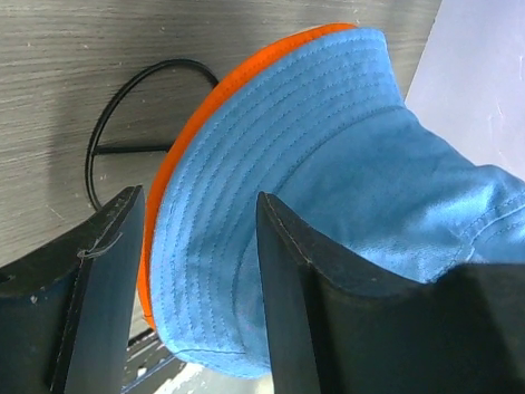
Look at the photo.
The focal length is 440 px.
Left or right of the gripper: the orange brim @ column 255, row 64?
Right.

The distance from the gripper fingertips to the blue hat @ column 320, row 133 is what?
3.9 inches.

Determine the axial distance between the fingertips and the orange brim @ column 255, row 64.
4.3 inches.

